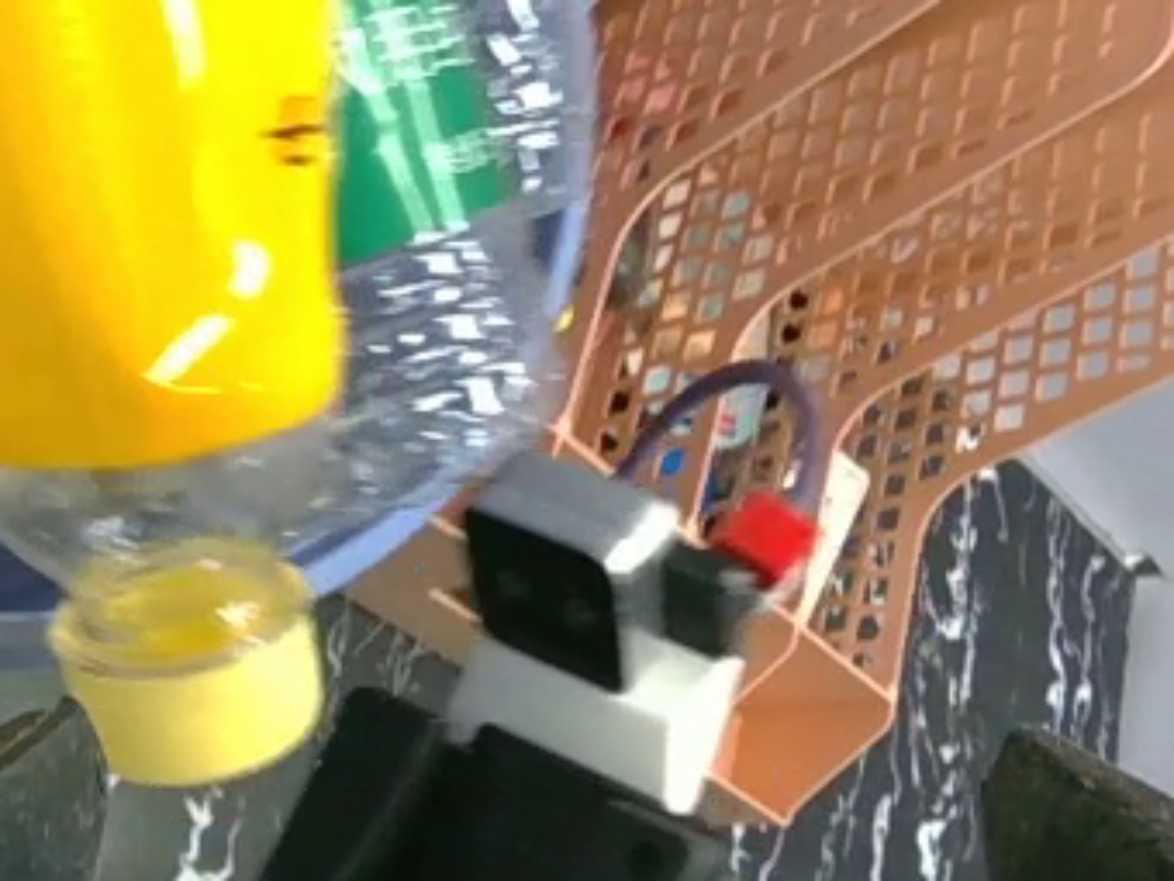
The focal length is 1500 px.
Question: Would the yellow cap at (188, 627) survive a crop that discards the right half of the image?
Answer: yes

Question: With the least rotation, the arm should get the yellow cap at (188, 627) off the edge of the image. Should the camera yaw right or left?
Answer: right

